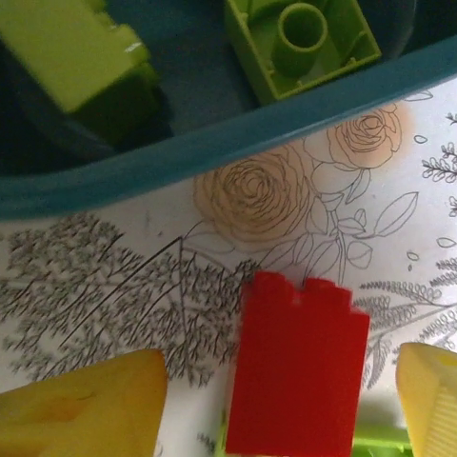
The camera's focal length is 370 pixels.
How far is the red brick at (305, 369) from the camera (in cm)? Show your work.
Physical size ≈ 3.2 cm
Opposite edges: (236, 361), (361, 376)
Apparent size = √((361 − 236)² + (376 − 361)²) = 126 px
Depth = focal length × physical size / apparent size = 370 × 3.2 / 126 = 9.4 cm
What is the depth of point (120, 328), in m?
0.12
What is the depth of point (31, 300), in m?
0.11
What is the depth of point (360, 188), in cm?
12.5
